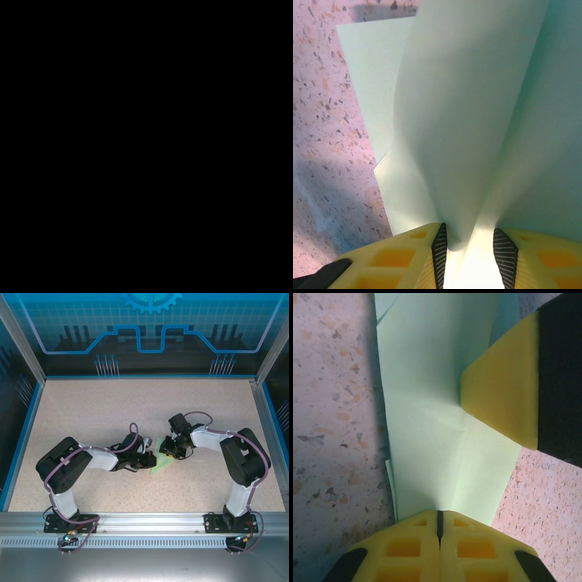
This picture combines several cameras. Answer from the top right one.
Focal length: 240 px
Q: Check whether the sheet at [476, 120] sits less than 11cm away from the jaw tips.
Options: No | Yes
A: Yes
